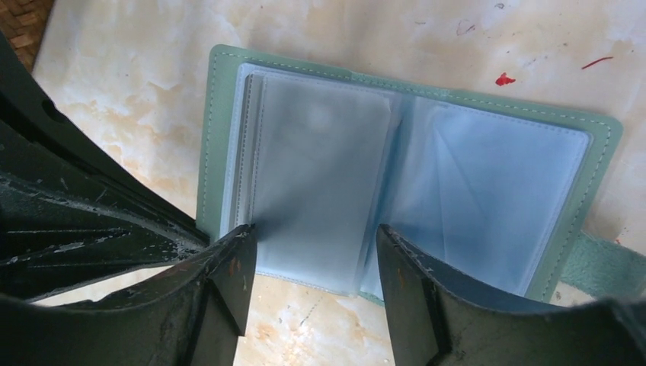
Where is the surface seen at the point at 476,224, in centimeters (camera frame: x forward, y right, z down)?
(13.9, 6.5, 1.7)

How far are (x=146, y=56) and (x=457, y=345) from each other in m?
0.222

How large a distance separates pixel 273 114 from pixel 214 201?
4.9 centimetres

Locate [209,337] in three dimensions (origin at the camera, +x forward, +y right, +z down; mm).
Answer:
(85, -30, 39)

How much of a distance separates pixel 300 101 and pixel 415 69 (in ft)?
0.167

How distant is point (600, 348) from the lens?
3.4cm

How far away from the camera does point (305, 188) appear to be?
146 mm

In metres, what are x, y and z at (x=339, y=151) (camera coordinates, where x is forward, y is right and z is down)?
(0.141, 0.007, -0.014)

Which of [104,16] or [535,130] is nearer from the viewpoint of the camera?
[535,130]

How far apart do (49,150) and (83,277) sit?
0.181 feet

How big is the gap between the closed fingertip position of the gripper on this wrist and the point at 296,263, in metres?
0.020

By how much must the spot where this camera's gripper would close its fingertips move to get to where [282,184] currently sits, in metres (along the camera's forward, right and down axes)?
(-0.002, -0.014, -0.021)

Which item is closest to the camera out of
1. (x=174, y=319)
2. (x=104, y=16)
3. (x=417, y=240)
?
(x=174, y=319)

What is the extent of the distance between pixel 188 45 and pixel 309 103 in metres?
0.097

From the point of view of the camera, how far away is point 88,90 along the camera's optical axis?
8.95 inches

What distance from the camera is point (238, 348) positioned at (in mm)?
210

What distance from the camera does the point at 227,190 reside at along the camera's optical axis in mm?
150

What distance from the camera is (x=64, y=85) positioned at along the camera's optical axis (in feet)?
0.778

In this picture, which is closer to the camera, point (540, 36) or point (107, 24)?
point (540, 36)

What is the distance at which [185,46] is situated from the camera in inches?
7.36

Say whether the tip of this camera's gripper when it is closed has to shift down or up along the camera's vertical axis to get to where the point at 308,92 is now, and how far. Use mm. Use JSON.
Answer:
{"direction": "up", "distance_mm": 59}

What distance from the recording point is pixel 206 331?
0.273ft

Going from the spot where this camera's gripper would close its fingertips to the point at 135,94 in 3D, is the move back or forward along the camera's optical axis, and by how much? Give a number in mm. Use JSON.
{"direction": "forward", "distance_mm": 61}

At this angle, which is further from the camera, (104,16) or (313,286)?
(104,16)

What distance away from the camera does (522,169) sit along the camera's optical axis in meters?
0.130

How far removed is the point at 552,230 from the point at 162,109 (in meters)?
0.214

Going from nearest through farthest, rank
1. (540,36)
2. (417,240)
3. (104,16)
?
1. (540,36)
2. (417,240)
3. (104,16)
